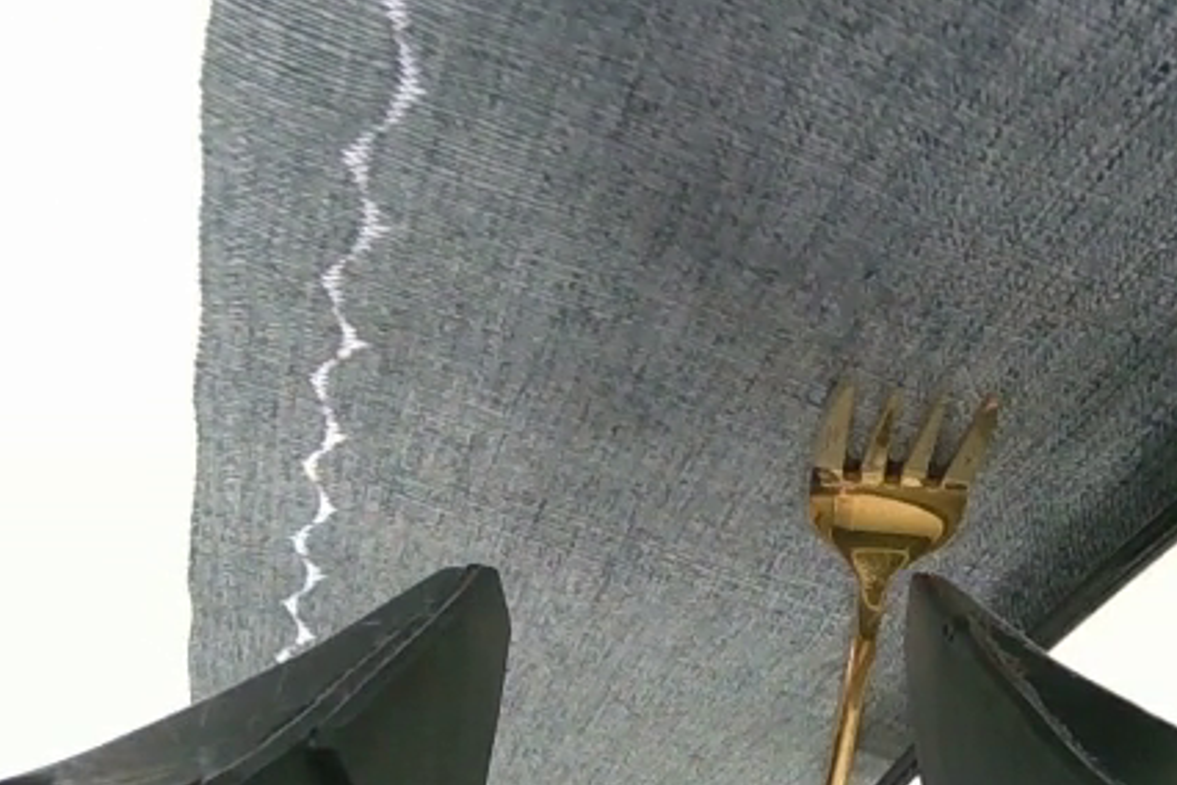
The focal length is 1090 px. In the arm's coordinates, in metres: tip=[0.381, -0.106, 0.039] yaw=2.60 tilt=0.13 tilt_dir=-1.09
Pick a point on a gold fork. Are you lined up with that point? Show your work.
Gold fork: at (874, 554)
Where the gripper would land: (722, 463)
Error right in the picture ≈ 0.024 m
Error up in the picture ≈ -0.015 m
Picture right, in the arm's axes = (cos(yaw), sin(yaw)) = (cos(2.60), sin(2.60)) = (-0.857, 0.516)
Picture up, in the arm's axes = (-sin(yaw), cos(yaw)) = (-0.516, -0.857)
Move = error right * picture right + error up * picture up = 0.024 * (-0.857, 0.516) + (-0.015) * (-0.516, -0.857) = (-0.013, 0.025) m
New position = tip + move = (0.381, -0.106) + (-0.013, 0.025) = (0.368, -0.081) m
Length of the move = sqrt((-0.013)^2 + 0.025^2) = 0.028 m
Lined up (within 0.02 m)? 0.028 >= 0.02, so no
